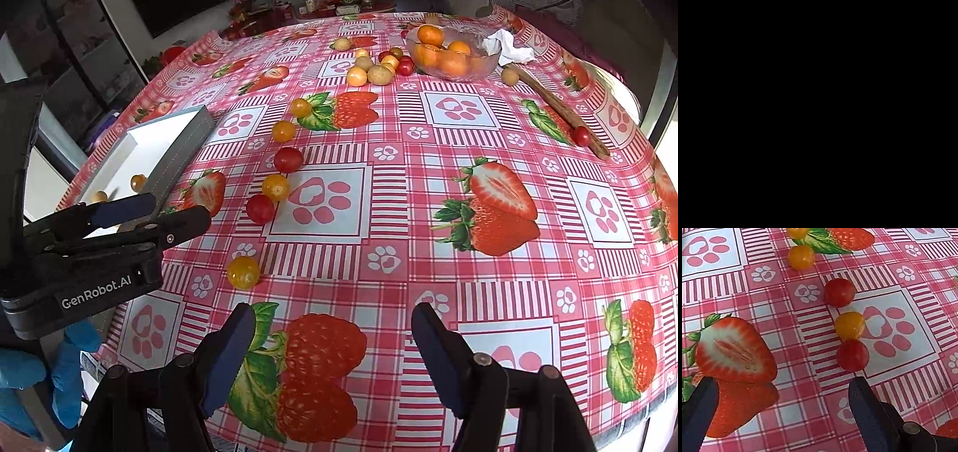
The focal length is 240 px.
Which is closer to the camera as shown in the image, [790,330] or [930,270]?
[790,330]

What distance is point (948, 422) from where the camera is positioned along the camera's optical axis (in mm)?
150

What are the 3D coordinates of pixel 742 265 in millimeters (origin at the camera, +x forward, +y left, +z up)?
(190, 65, 64)

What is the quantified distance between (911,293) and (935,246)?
95mm

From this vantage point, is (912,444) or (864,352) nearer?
(912,444)

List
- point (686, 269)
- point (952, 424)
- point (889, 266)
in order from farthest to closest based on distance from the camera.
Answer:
1. point (889, 266)
2. point (686, 269)
3. point (952, 424)

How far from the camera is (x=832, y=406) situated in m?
0.147

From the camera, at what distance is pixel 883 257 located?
216 mm

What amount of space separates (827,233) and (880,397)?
0.162 metres

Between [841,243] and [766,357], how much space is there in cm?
13.5

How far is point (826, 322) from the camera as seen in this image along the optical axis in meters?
0.174

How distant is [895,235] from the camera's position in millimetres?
236

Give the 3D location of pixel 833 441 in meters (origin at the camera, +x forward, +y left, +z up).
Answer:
(0.137, -0.010, -0.062)

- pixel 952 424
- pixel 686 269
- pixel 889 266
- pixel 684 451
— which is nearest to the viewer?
pixel 684 451

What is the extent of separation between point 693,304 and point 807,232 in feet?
0.397

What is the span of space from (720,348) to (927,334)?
0.159 meters

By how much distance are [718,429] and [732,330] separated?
70mm

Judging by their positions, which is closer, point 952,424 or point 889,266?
point 952,424

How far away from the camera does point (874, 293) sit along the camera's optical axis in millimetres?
193

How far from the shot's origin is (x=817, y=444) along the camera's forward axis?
13.5cm

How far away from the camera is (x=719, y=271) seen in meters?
0.184

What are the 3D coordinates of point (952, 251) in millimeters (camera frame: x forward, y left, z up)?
(239, -161, 98)

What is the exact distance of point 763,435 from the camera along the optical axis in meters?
0.133
